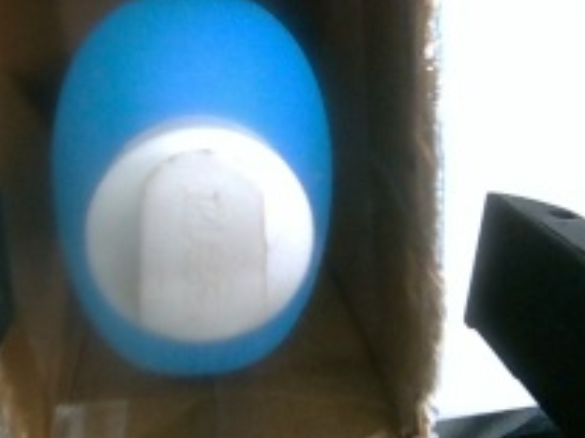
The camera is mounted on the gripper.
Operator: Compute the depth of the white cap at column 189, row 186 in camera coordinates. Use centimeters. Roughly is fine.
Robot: 8 cm
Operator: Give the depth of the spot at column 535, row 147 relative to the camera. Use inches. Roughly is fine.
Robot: 12 in
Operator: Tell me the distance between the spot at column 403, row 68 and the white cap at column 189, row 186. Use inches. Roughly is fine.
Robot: 2 in
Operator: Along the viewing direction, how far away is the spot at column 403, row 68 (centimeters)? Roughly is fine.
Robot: 12 cm
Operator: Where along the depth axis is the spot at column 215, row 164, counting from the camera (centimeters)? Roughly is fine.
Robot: 8 cm
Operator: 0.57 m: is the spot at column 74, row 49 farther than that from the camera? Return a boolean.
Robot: false
